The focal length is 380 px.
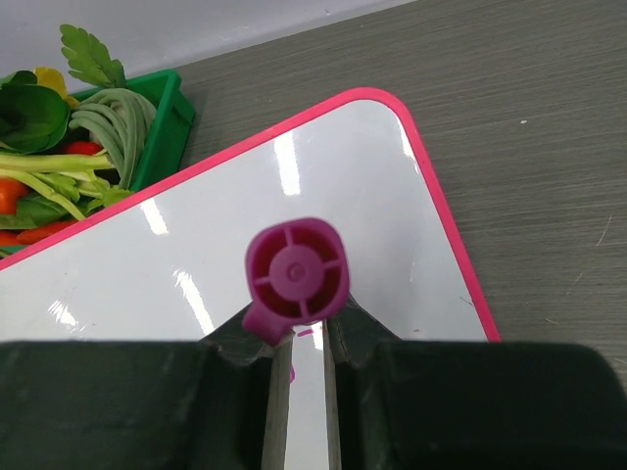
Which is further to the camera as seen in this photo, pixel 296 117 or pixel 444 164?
pixel 444 164

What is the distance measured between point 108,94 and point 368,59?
302mm

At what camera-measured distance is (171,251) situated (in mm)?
211

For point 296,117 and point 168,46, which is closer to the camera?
point 296,117

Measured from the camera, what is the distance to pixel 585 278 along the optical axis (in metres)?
0.277

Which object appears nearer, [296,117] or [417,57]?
[296,117]

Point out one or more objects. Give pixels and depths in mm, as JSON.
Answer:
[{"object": "purple marker", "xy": [297, 269], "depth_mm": 68}]

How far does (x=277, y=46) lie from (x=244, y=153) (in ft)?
1.246

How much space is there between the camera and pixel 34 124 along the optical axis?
446 millimetres

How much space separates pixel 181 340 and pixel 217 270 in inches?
1.86

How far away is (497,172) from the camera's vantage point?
33.3cm

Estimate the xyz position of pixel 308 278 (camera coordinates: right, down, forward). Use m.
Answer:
(-0.001, 0.008, 0.067)

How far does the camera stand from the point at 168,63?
61.1cm

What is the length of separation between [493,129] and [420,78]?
0.333 ft

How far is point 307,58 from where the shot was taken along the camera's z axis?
0.482 m

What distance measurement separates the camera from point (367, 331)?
0.087 meters

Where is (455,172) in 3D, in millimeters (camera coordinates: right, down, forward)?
(127, -56, 348)

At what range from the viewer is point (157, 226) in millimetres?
211
